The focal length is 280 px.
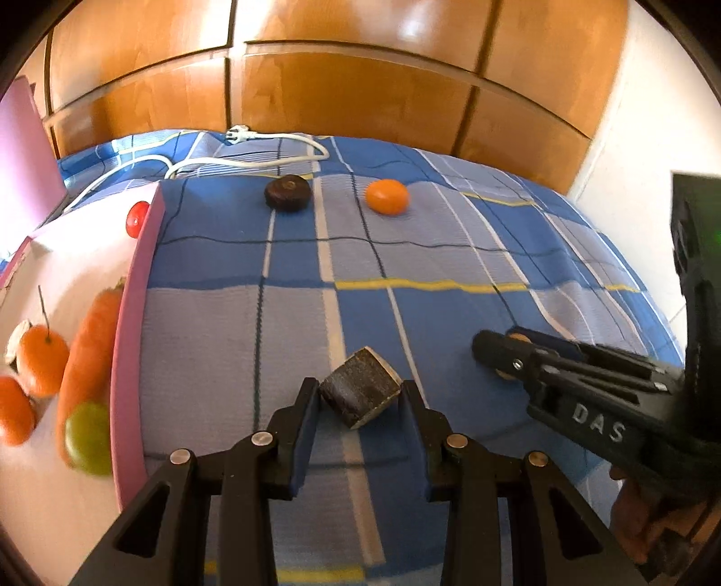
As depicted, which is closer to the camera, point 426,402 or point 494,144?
point 426,402

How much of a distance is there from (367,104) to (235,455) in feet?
1.48

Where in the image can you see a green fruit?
(88, 437)

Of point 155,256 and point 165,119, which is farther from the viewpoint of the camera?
point 165,119

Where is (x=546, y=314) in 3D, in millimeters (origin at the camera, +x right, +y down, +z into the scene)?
(151, 0, 185)

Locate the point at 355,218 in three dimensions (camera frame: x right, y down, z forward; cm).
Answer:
(-0.2, -8.0, 22.4)

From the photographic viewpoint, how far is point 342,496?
0.09m

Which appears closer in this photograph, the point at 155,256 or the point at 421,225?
the point at 155,256

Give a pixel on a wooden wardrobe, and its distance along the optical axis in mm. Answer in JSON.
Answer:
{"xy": [360, 81], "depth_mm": 302}

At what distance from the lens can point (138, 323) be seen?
0.12 m

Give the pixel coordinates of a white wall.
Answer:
[653,113]

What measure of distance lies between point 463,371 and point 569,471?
3.67 inches

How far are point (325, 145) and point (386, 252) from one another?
0.751 ft

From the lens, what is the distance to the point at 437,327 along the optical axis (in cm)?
16.1

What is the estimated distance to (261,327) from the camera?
0.464 ft

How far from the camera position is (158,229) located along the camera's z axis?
172 millimetres

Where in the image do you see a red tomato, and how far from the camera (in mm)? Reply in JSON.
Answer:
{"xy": [136, 220], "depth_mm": 152}

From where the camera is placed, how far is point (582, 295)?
0.22m

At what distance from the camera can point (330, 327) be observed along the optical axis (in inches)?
5.87

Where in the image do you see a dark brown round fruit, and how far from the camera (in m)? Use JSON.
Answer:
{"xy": [287, 193], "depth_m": 0.206}

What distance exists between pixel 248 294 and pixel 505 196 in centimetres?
35.9

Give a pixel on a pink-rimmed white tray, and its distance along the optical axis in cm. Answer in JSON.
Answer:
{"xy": [135, 289], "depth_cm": 11.7}

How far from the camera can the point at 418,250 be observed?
0.682 feet
